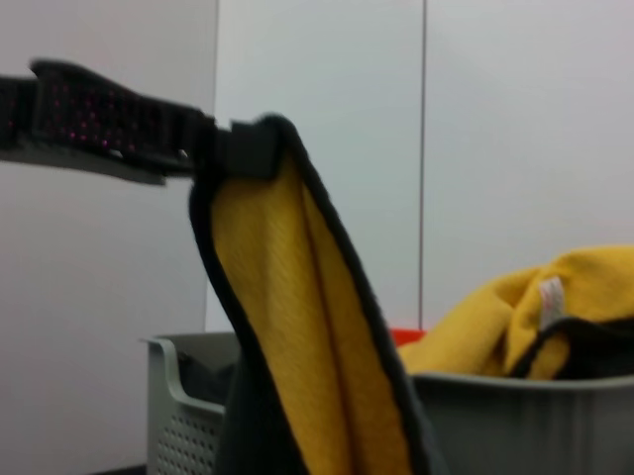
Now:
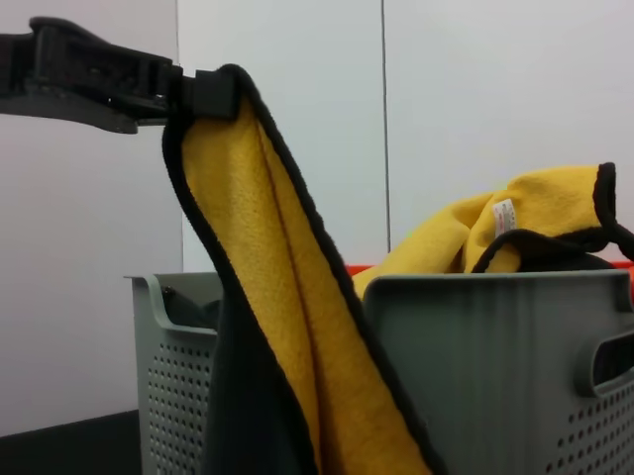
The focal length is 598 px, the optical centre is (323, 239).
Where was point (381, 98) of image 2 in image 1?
[417, 156]
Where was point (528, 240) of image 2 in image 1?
[579, 328]
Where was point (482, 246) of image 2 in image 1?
[527, 330]
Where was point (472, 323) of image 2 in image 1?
[522, 437]
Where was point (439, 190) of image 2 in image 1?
[476, 256]
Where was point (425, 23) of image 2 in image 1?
[465, 82]
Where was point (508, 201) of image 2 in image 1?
[557, 279]
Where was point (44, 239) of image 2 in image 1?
[65, 285]
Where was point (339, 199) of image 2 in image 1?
[368, 258]
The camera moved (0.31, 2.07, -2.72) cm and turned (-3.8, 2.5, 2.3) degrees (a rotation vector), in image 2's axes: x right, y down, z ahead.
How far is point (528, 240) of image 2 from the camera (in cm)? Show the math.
In image 1: (579, 328)
Lens distortion: small
With the camera's turn undone = (579, 328) rotated by (3.8, -2.5, -2.3) degrees = (549, 277)
Shift in y = 277 - 240 = 37 px
Pixels from centre = 277 - 239 = 38 px
Depth = (focal length · move down - pixels from centre · move ahead) / shift = (598 · 2.07 - 38 · (-2.72)) / 37 = (1237.86 - (-103.36)) / 37 = 1341.22 / 37 = 36.2 cm
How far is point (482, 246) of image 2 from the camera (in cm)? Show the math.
In image 1: (527, 330)
Lens distortion: small
With the camera's turn undone = (527, 330) rotated by (3.8, -2.5, -2.3) degrees = (500, 281)
Shift in y = 281 - 246 = 35 px
Pixels from centre = 281 - 239 = 42 px
Depth = (focal length · move down - pixels from centre · move ahead) / shift = (598 · 2.07 - 42 · (-2.72)) / 35 = (1237.86 - (-114.24)) / 35 = 1352.1 / 35 = 38.6 cm
